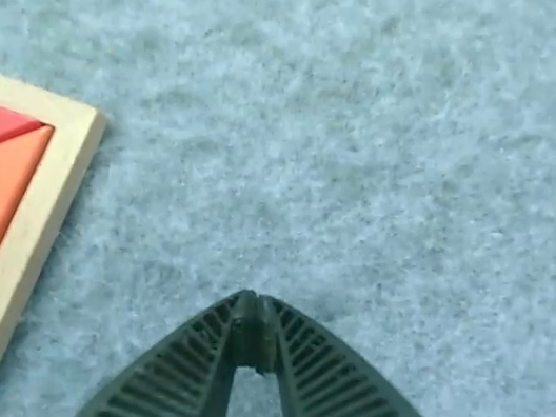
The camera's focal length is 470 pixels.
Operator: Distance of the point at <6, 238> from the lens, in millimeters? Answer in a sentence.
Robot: The depth of the point at <6, 238> is 135 mm.
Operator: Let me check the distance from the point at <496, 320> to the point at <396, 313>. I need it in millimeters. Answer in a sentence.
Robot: The straight-line distance between the point at <496, 320> and the point at <396, 313> is 29 mm.
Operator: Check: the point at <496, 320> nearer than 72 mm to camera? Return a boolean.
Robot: false
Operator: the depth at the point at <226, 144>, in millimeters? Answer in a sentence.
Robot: The point at <226, 144> sits 147 mm from the camera.
